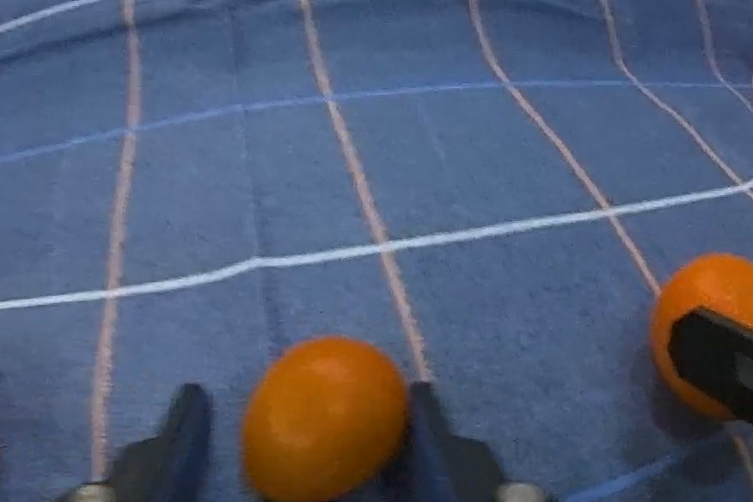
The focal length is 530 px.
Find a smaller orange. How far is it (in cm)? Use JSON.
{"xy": [327, 412], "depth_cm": 10.1}
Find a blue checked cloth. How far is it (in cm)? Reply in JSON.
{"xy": [116, 171], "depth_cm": 20.0}
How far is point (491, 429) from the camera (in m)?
0.125
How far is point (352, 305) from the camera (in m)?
0.153
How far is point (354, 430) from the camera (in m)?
0.101
